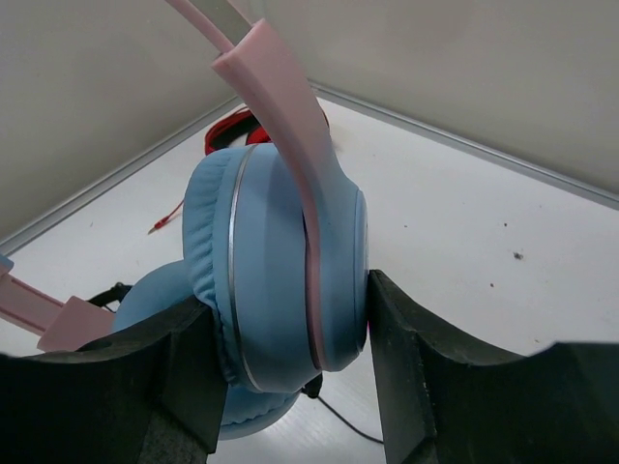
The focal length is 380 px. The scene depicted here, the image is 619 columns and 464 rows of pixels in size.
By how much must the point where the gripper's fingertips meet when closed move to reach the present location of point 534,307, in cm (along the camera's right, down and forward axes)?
(24.8, 6.9, 27.2)

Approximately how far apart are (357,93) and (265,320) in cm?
71.9

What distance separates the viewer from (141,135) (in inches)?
28.45

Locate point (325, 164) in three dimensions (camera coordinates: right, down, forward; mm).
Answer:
(2, -19, 111)

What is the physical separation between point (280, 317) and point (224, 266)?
2.1cm

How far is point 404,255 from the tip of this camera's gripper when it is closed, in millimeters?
355

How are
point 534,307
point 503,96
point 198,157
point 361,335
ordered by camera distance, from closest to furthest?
point 361,335 → point 534,307 → point 503,96 → point 198,157

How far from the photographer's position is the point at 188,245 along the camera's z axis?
0.372 feet

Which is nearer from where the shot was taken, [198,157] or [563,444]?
[563,444]

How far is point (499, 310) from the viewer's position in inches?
16.66

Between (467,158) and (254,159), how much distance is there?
543 mm

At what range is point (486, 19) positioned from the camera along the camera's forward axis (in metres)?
0.504

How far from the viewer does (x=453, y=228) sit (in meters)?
0.505

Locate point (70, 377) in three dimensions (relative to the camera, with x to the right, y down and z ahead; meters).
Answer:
(-0.033, 0.020, 0.050)

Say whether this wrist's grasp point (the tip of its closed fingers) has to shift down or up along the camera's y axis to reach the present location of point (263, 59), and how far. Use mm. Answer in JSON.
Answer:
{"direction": "up", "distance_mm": 61}

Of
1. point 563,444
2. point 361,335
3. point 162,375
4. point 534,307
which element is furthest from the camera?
point 534,307

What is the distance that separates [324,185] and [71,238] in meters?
0.595

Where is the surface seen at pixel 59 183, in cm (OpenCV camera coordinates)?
(-44.6, -8.0, 64.9)

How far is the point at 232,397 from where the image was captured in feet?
0.456

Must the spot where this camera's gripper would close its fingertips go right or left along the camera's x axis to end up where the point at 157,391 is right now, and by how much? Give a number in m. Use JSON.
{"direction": "left", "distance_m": 0.026}

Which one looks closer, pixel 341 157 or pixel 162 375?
pixel 162 375

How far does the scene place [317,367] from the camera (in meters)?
0.120

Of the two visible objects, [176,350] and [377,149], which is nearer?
[176,350]

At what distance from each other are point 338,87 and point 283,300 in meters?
0.746

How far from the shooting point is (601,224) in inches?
19.03

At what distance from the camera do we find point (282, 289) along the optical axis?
107 mm

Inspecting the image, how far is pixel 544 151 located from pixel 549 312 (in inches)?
10.72
